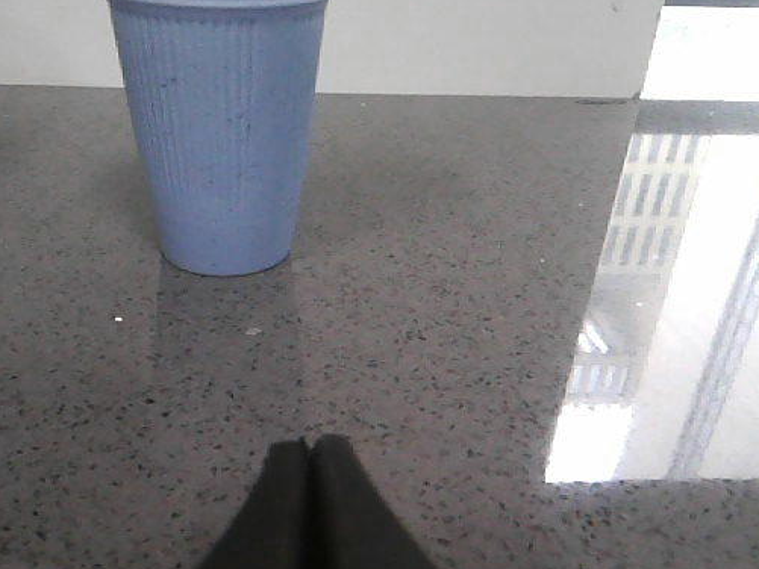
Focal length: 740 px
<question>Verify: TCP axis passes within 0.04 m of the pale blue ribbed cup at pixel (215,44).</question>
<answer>No</answer>
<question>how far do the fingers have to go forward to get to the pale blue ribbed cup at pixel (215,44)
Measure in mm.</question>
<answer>162</answer>
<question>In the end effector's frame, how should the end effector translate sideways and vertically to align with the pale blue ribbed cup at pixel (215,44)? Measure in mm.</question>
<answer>34 to the left, 60 up</answer>
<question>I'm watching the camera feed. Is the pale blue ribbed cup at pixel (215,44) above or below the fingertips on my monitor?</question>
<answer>Above</answer>
